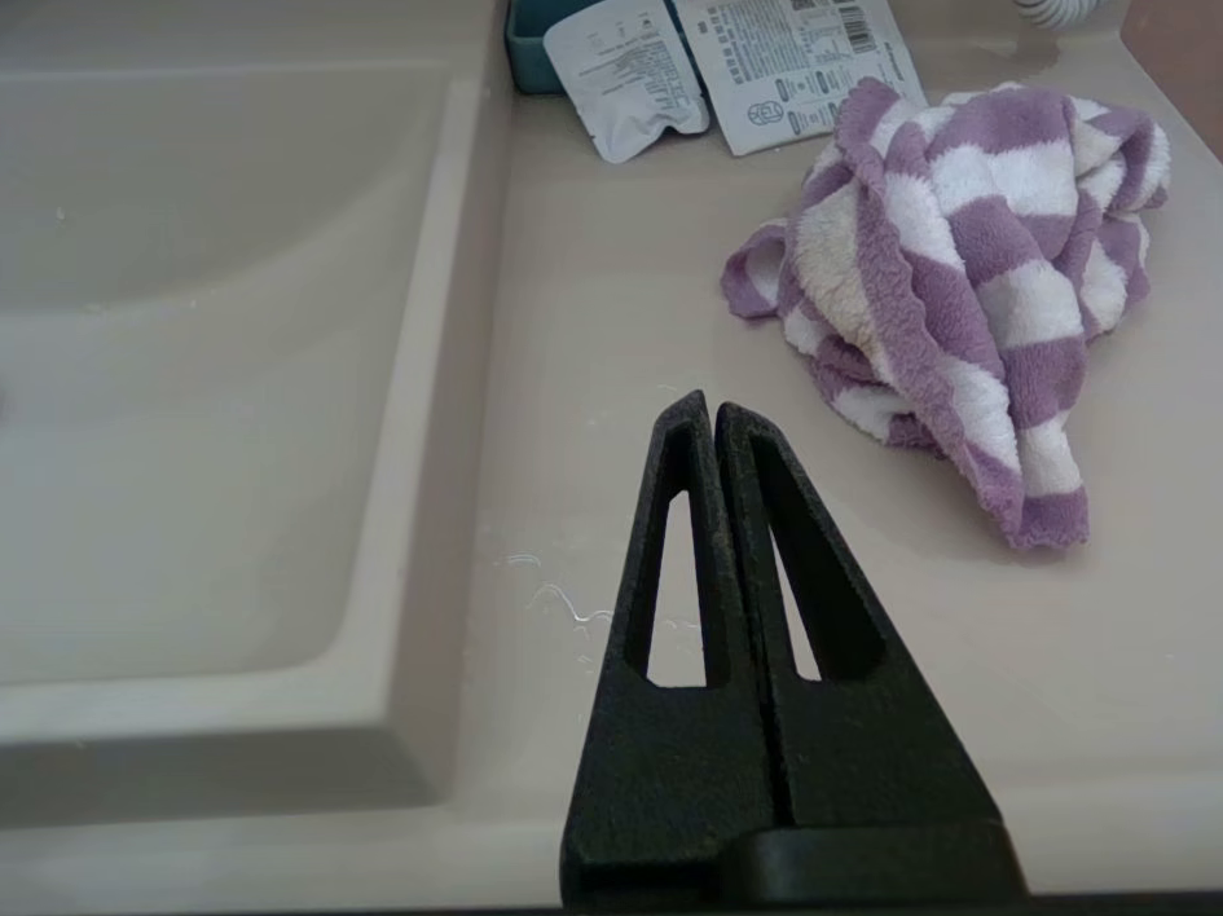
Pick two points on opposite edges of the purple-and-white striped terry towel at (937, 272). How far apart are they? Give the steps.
Actual size ≈ 13.4 cm
Edges: (895, 444), (982, 93)
Size in pixels = √((982 − 895)² + (444 − 93)²) = 362 px
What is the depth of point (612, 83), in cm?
40.7
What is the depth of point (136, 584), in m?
0.328
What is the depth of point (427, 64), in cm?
37.2
